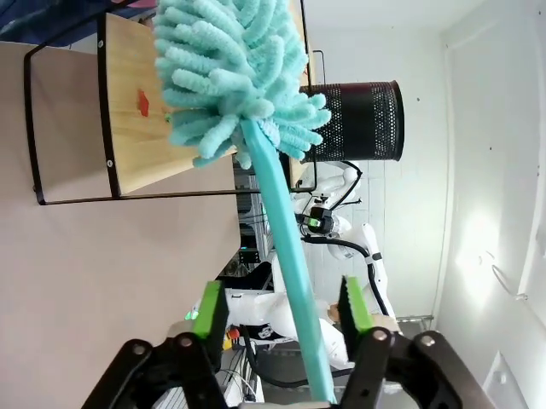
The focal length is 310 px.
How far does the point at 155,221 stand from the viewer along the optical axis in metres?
0.627

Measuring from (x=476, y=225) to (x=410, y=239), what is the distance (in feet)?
3.862

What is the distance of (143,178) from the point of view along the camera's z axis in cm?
33.5

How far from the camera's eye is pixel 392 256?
3.948 meters

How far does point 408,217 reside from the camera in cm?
374.6

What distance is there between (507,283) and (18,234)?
2.875 m

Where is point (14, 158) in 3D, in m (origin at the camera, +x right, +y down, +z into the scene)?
(-0.328, -0.064, 0.287)

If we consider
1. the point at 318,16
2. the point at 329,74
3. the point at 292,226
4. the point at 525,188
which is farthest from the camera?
the point at 329,74

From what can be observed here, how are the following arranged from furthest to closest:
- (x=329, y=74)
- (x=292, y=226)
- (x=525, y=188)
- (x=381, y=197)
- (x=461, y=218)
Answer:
(x=381, y=197)
(x=329, y=74)
(x=461, y=218)
(x=525, y=188)
(x=292, y=226)

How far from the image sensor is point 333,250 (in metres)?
1.130

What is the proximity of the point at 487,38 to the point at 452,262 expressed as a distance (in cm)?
264.6

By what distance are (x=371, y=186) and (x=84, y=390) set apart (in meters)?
3.766

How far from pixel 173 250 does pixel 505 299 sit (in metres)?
2.625

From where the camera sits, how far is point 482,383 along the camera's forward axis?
209.1cm

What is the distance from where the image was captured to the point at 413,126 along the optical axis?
341.1 cm

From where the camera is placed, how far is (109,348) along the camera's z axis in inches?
17.60

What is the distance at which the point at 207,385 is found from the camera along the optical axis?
0.267 ft

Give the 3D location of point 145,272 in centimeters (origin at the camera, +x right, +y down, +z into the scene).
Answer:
(-26.0, 12.8, 58.0)

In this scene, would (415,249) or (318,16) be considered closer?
(318,16)

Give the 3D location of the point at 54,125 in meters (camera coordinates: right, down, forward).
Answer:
(-0.316, -0.120, 0.354)

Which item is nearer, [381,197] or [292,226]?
[292,226]

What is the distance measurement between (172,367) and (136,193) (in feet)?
1.749

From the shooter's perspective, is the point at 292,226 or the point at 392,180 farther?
the point at 392,180
